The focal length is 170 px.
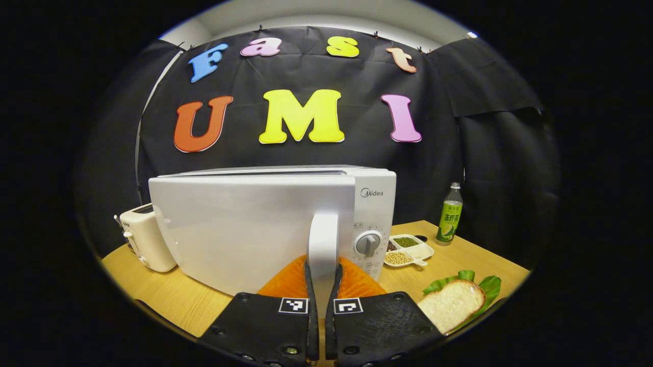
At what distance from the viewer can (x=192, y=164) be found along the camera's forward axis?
0.502m

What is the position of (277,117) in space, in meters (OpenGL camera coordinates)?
(-0.184, 0.302, -0.567)

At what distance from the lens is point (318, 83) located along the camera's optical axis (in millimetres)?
580

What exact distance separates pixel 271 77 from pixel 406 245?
0.884m

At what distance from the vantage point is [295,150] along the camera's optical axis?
0.590 meters

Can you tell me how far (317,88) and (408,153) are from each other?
0.508 metres

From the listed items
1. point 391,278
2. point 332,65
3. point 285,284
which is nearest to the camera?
point 285,284

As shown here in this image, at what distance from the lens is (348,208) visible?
13.4 cm

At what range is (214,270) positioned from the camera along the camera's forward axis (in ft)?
0.502

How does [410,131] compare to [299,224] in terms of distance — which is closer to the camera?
[299,224]

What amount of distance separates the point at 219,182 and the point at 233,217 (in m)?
0.040

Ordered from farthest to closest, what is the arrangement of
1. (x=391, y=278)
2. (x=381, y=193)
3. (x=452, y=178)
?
(x=452, y=178), (x=391, y=278), (x=381, y=193)

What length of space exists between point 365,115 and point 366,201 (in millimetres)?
551

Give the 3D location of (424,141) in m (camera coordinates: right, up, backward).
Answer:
(0.469, 0.236, -0.638)

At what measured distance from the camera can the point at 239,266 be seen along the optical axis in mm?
147

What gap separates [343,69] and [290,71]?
0.250 metres

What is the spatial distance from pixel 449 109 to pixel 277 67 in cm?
96.3

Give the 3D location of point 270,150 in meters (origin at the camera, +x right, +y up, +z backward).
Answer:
(-0.203, 0.149, -0.574)

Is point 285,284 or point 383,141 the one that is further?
point 383,141

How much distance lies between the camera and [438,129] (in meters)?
0.642

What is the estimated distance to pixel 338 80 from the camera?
591 millimetres

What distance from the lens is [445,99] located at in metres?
0.641

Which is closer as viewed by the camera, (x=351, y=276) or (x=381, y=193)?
(x=351, y=276)
